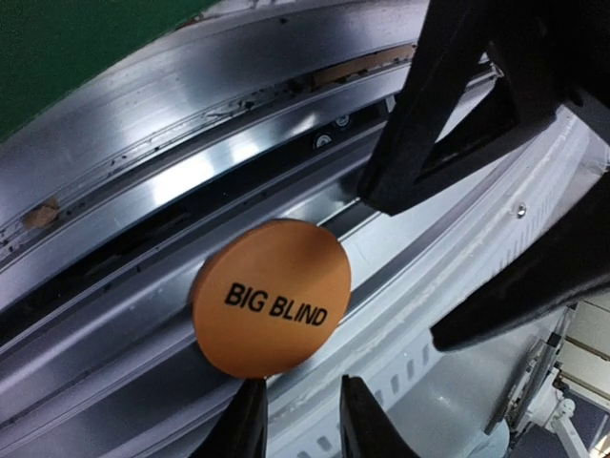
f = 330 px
The camera is separated from the spot at 339,311 by 4 inches.
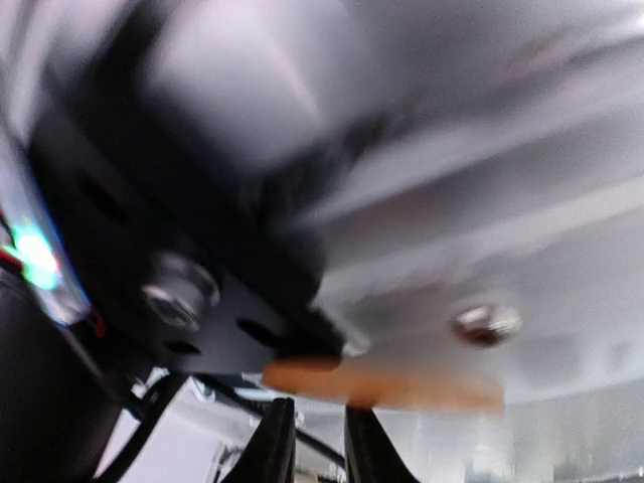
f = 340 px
The camera is separated from the spot at 410,365 by 3 inches.
